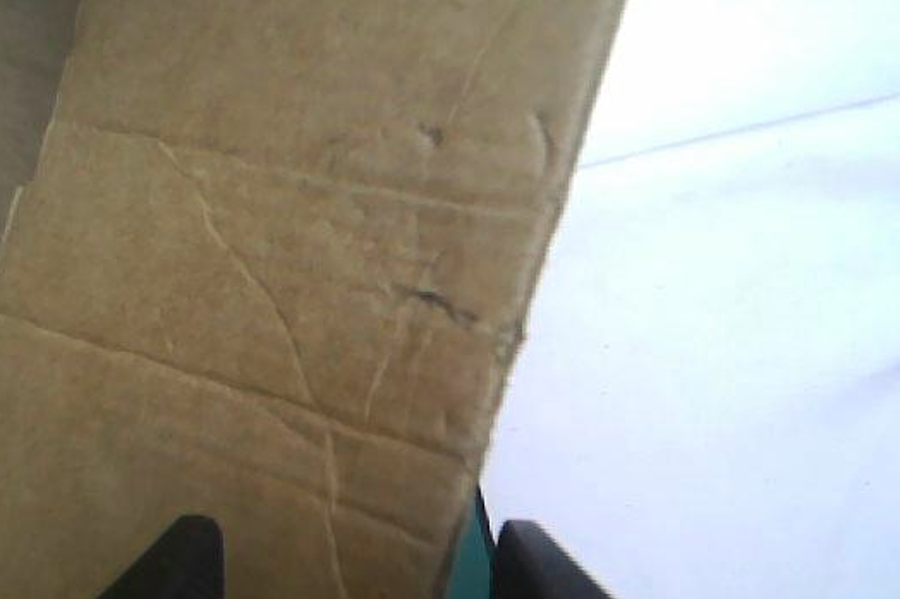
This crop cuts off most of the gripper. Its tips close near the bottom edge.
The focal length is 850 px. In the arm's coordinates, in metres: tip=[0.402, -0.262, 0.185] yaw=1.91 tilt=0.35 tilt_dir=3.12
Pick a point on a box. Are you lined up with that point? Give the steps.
Box: pixel (267, 328)
Going straight down, the gripper lands at: (358, 579)
Gap right in the picture ≈ -0.014 m
Gap up in the picture ≈ 0.036 m
Picture right, in the arm's axes = (cos(yaw), sin(yaw)) = (cos(1.91), sin(1.91)) = (-0.333, 0.943)
Picture up, in the arm's axes = (-sin(yaw), cos(yaw)) = (-0.943, -0.333)
Move = gap right × picture right + gap up × picture up = -0.014 × (-0.333, 0.943) + 0.036 × (-0.943, -0.333) = (-0.029, -0.025) m
Goal = tip + move = (0.402, -0.262) + (-0.029, -0.025) = (0.373, -0.287) m
Distance to move = √((-0.029)² + (-0.025)²) = 0.038 m
Lined up (within 0.02 m)? 0.038 ≥ 0.02, so no
